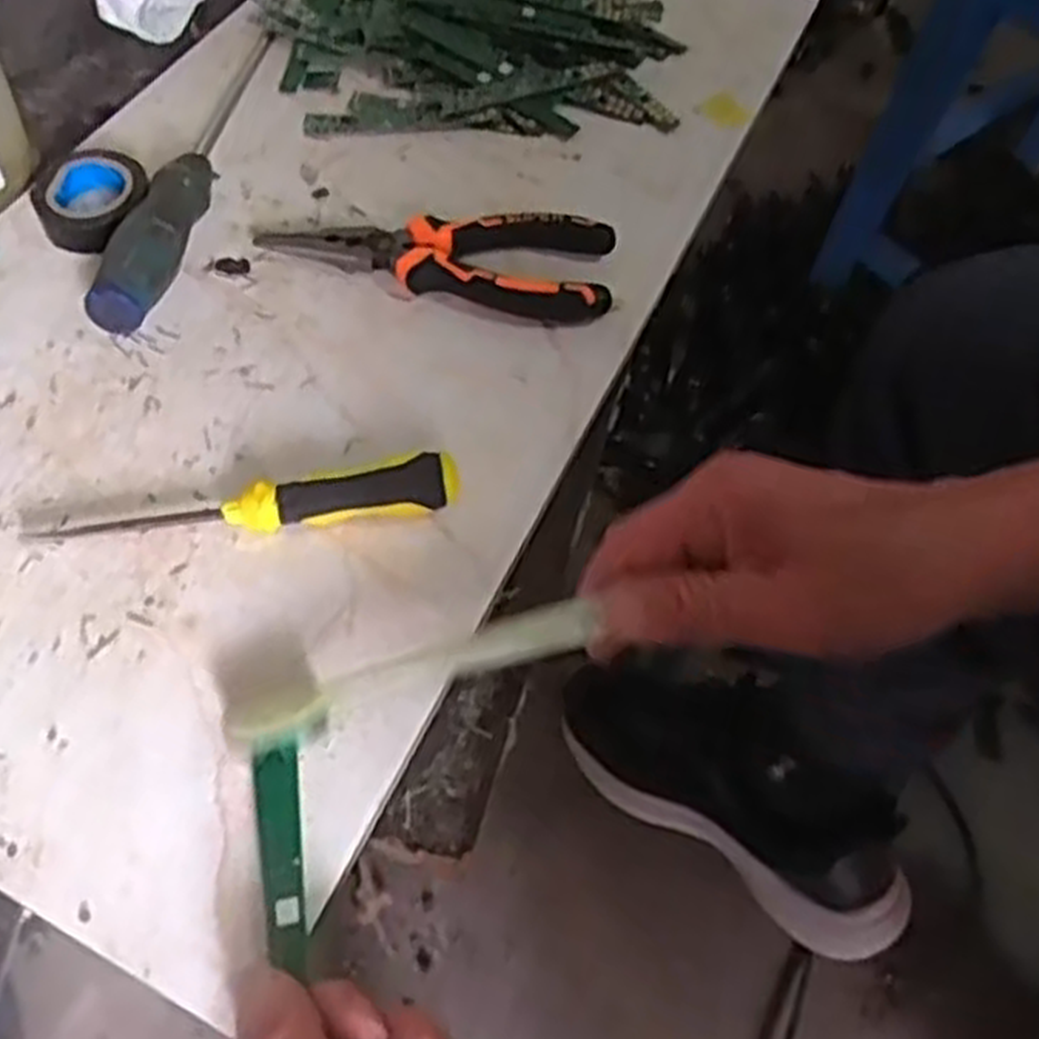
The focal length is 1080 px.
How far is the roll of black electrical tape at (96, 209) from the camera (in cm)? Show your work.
Edges: (121, 153), (55, 246)
True span across the line of sight ≈ 5.4 cm
Apparent span = √((121 - 55)² + (246 - 153)²) = 114 px
Distance = focal length · true span / apparent span = 1080 · 5.4 / 114 = 51.2 cm
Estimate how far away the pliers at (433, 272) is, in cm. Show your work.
Edges: (253, 245), (615, 245)
True span across the line of sight ≈ 16.6 cm
Apparent span = 615 - 253 = 362 px
Distance = focal length · true span / apparent span = 1080 · 16.6 / 362 = 49.5 cm
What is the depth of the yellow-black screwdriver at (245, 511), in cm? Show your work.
Edges: (29, 538), (459, 472)
True span across the line of sight ≈ 16.2 cm
Apparent span = √((459 - 29)² + (538 - 472)²) = 435 px
Distance = focal length · true span / apparent span = 1080 · 16.2 / 435 = 40.2 cm
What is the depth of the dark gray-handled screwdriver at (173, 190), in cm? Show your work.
Edges: (264, 34), (111, 334)
True span across the line of sight ≈ 16.4 cm
Apparent span = √((264 - 111)² + (334 - 34)²) = 337 px
Distance = focal length · true span / apparent span = 1080 · 16.4 / 337 = 52.6 cm
